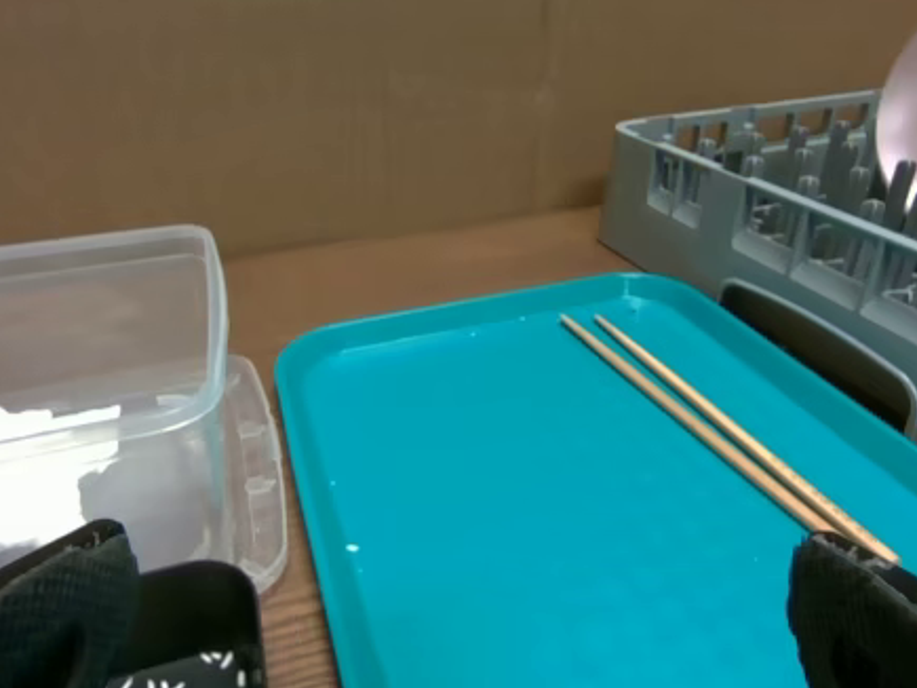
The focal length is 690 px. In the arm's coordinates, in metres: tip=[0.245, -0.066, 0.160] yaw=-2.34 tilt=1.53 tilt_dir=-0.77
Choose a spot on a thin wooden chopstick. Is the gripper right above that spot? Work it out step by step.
Thin wooden chopstick: pixel (747, 442)
Where the gripper would land: below the image
Offset right in the image ≈ 0.153 m
Offset up in the image ≈ 0.222 m
Image right, in the arm's axes = (cos(yaw), sin(yaw)) = (cos(-2.34), sin(-2.34)) = (-0.696, -0.718)
Image up, in the arm's axes = (-sin(yaw), cos(yaw)) = (0.718, -0.696)
Move = offset right * image right + offset up * image up = 0.153 * (-0.696, -0.718) + 0.222 * (0.718, -0.696) = (0.053, -0.264) m
Target = tip + move = (0.245, -0.066) + (0.053, -0.264) = (0.298, -0.330) m
Distance to move = sqrt(0.053^2 + (-0.264)^2) = 0.269 m
Lined up (within 0.02 m)? 0.269 >= 0.02, so no
